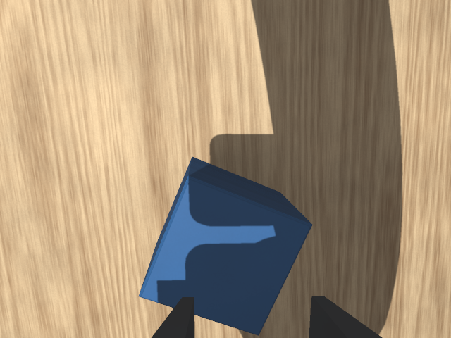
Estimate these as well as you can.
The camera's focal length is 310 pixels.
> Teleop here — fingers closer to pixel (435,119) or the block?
The closer one is the block.
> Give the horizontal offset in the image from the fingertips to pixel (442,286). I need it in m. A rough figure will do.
That's 0.15 metres right.
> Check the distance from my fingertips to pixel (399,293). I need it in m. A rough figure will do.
0.18 metres in a straight line.
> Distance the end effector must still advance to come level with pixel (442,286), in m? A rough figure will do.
Looks like 0.12 metres.
